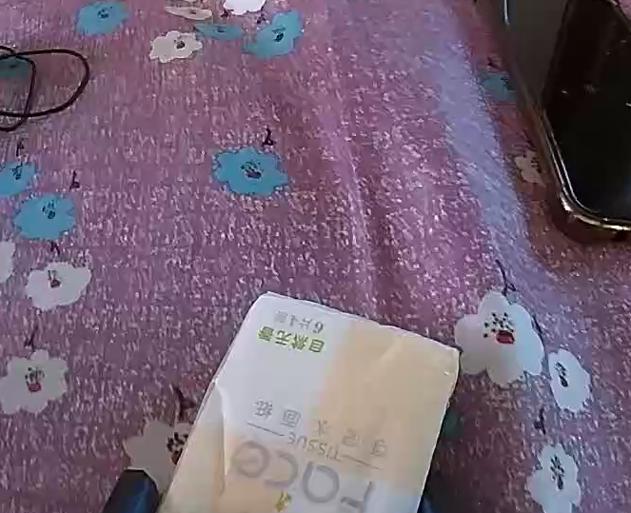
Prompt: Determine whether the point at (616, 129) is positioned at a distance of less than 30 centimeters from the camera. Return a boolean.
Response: True

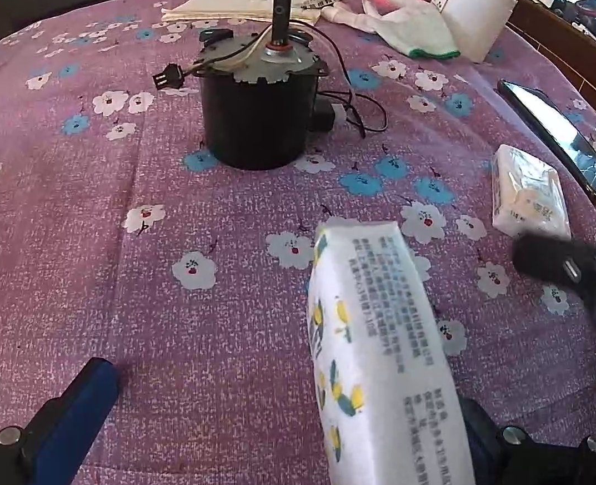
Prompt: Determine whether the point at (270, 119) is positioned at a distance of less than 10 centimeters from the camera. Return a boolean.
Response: False

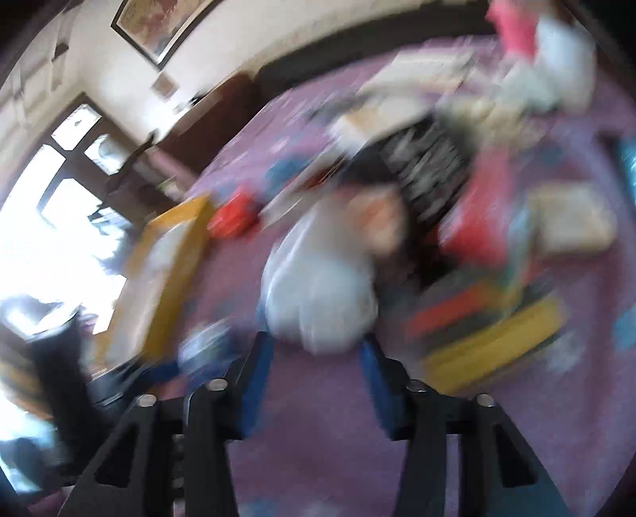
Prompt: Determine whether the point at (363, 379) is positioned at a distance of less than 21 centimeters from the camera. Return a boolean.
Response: True

